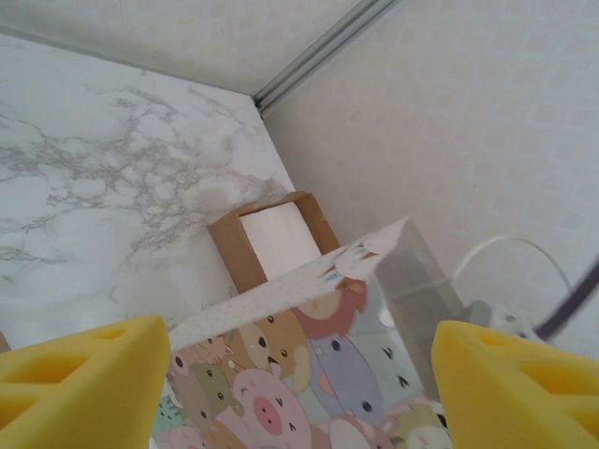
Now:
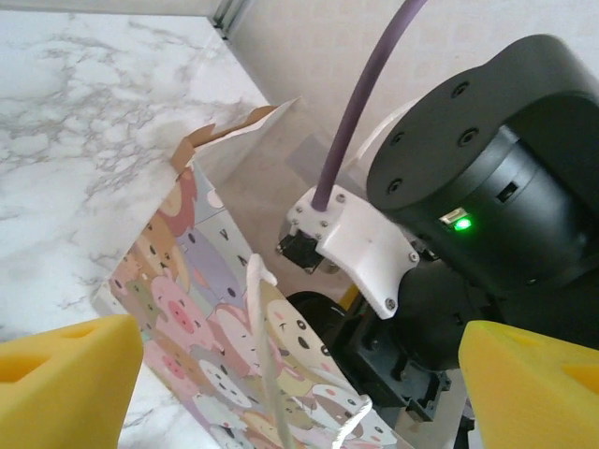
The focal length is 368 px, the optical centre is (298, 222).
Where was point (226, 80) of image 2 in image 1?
[261, 157]
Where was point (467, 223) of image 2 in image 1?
out of view
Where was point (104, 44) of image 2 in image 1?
[166, 103]
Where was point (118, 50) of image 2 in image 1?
[177, 112]
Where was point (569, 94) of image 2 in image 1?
moved
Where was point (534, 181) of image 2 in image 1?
out of view
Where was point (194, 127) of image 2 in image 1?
[232, 197]
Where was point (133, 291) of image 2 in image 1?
[201, 374]
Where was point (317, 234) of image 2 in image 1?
hidden
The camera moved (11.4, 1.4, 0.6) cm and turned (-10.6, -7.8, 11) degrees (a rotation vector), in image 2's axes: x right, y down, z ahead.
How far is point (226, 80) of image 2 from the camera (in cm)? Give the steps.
In image 1: (261, 157)
Lens distortion: small
With the camera's turn undone = (261, 157) rotated by (10.6, 7.8, -11) degrees = (292, 89)
Shift in x = 292 - 226 = 66 px
Pixels from centre = 292 - 298 = -6 px
Depth = (focal length * move right - pixels from centre * move ahead) / shift = (368 * 11.4 - (-6) * 0.6) / 66 = (4195.2 - (-3.6)) / 66 = 4198.8 / 66 = 63.6 cm
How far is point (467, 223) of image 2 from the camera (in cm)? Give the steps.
In image 1: out of view, so can't triangulate
Depth by eye ≈ 10.6 cm
